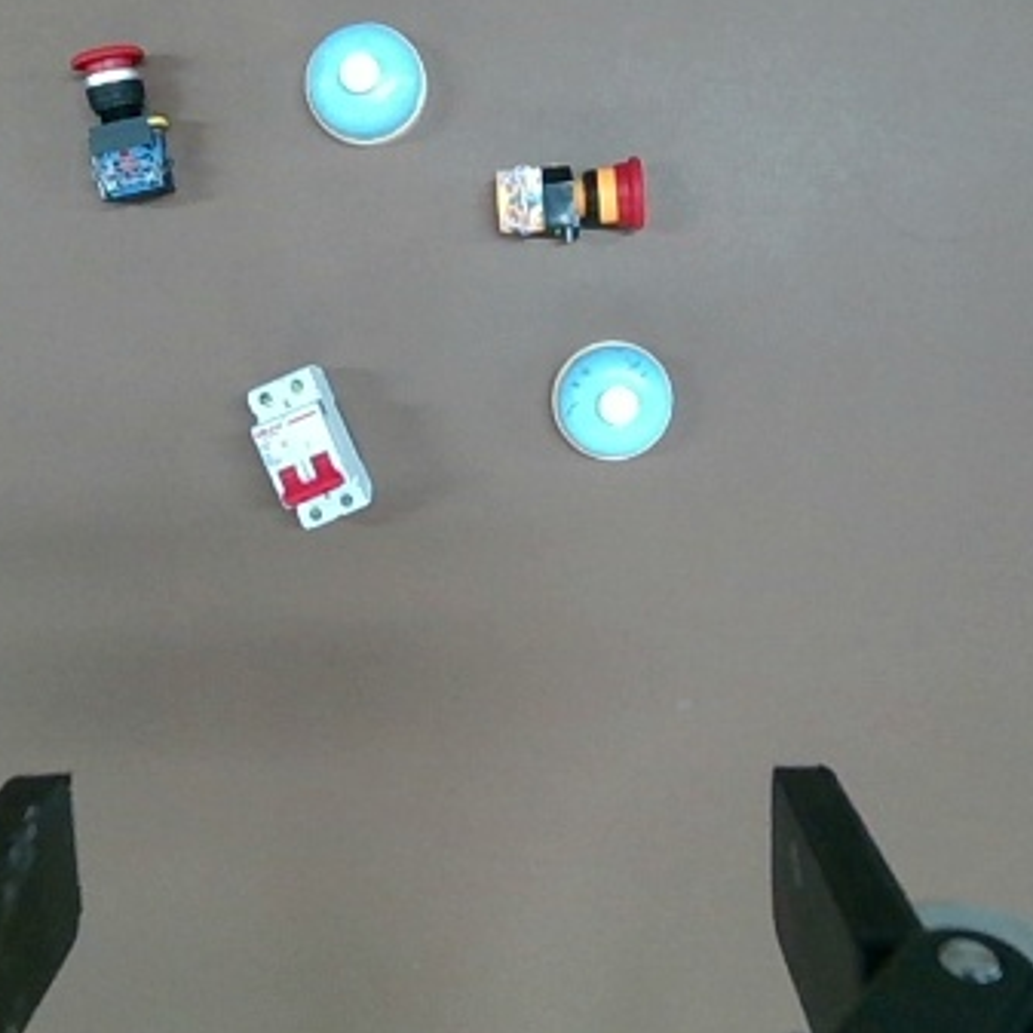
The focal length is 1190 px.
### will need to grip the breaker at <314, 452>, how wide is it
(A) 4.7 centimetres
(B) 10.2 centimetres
(A)

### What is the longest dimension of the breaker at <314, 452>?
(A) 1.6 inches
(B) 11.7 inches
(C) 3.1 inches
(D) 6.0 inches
(C)

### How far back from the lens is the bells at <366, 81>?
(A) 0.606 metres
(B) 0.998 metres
(A)

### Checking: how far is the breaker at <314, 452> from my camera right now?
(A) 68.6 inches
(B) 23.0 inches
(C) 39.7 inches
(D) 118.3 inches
(B)

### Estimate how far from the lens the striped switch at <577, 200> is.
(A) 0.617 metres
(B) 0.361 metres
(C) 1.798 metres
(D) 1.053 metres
(A)

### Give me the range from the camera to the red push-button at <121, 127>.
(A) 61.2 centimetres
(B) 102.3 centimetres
(A)

